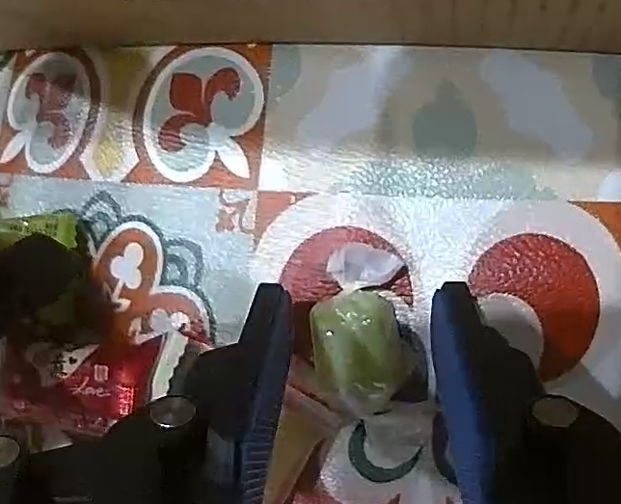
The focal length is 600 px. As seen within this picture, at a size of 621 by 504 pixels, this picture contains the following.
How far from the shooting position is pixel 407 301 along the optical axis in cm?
13.8

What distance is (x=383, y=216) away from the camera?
14.1 cm

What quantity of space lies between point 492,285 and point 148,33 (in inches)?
4.23

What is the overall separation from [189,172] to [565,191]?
0.312 ft

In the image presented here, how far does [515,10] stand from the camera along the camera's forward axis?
11.1 centimetres

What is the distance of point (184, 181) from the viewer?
15.4cm

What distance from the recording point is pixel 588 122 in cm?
13.1

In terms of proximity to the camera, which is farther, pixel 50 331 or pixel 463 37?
pixel 50 331

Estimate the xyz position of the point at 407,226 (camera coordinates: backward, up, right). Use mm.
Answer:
(-140, 6, 23)

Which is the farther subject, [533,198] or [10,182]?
[10,182]

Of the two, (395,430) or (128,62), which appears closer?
(395,430)

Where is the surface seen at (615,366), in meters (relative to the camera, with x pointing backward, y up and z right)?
(-0.126, -0.030, 0.070)

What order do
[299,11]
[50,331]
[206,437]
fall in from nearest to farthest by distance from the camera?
[206,437], [299,11], [50,331]

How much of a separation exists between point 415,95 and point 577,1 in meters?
0.049

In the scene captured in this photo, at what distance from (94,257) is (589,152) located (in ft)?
0.435

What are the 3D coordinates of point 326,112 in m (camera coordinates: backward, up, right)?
(-0.146, 0.035, 0.004)

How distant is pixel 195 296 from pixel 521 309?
0.262 ft

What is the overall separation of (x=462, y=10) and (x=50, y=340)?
13.1 cm

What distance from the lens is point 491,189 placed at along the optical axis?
0.136 m

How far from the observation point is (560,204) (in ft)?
0.432

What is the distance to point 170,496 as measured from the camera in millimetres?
73

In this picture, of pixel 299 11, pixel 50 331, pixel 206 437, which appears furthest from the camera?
pixel 50 331

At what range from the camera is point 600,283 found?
0.128 m
